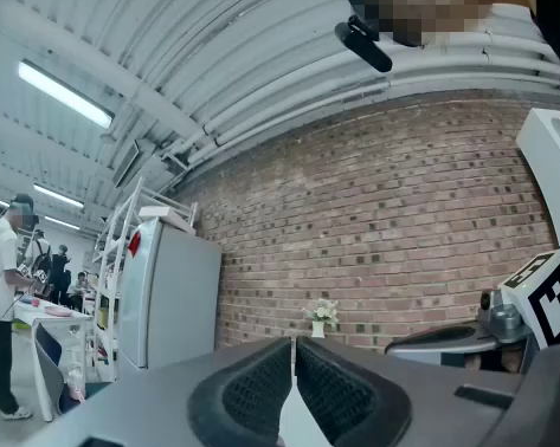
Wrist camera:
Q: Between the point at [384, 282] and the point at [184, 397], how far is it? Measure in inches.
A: 37.7 inches
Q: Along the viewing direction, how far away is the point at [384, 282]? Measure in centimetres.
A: 77.9 centimetres
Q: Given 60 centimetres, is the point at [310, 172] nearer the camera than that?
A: no
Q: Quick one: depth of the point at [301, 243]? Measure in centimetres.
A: 111.7 centimetres
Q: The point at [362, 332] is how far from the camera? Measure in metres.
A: 0.734 metres
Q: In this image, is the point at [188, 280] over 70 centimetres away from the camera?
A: yes
